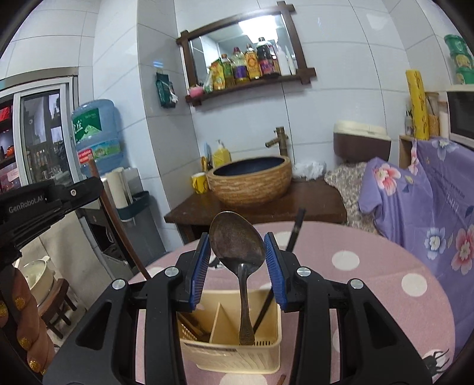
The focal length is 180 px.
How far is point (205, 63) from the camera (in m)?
0.936
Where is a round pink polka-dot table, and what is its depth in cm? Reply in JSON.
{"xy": [370, 272], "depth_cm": 28.6}
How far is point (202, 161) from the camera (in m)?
1.102
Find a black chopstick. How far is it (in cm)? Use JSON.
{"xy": [293, 234], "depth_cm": 16.5}
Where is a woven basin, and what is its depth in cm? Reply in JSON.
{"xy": [250, 181], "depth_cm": 65.9}
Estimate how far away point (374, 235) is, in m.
0.386
